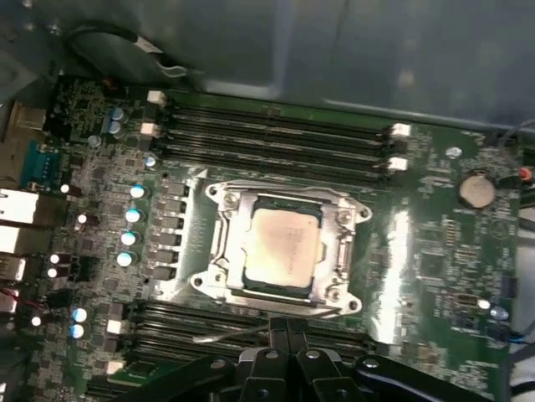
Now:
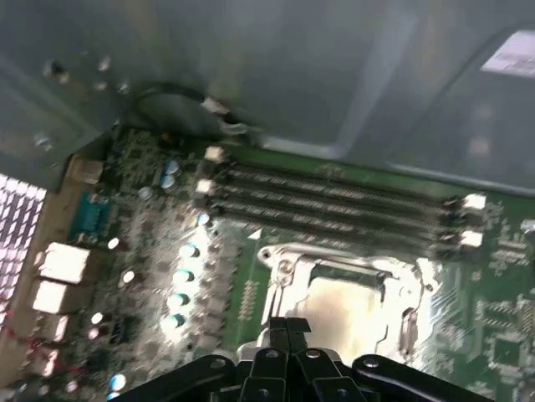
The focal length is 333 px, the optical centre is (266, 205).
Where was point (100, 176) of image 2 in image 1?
[44, 123]
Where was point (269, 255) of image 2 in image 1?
[215, 191]
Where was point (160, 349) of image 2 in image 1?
[119, 284]
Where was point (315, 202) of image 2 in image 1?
[257, 140]
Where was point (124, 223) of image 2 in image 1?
[76, 170]
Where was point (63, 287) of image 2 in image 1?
[17, 229]
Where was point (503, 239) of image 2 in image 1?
[431, 166]
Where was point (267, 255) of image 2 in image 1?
[214, 191]
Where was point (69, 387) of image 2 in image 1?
[34, 321]
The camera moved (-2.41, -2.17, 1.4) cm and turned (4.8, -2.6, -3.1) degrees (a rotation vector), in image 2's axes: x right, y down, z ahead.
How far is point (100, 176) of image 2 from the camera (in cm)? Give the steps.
In image 1: (44, 123)
Lens distortion: small
With the camera's turn undone = (44, 123) rotated by (-4.8, 2.6, 3.1) degrees = (73, 143)
Parallax in y = 143 - 176 = -33 px
Pixels from centre = 143 - 205 = -62 px
Depth = (focal length * move down - pixels from centre * move ahead) / parallax = (333 * (-2.17) - (-62) * 1.4) / (-33) = (-722.61 - (-86.8)) / (-33) = -635.81 / (-33) = 19.3 cm
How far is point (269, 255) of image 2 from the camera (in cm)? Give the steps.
In image 1: (215, 191)
Lens distortion: small
With the camera's turn undone = (215, 191) rotated by (-4.8, 2.6, 3.1) degrees = (230, 217)
Parallax in x = 230 - 269 = -39 px
Pixels from centre = 230 - 266 = -36 px
Depth = (focal length * move right - pixels from centre * move ahead) / parallax = (333 * (-2.41) - (-36) * 1.4) / (-39) = (-802.53 - (-50.4)) / (-39) = -752.13 / (-39) = 19.3 cm
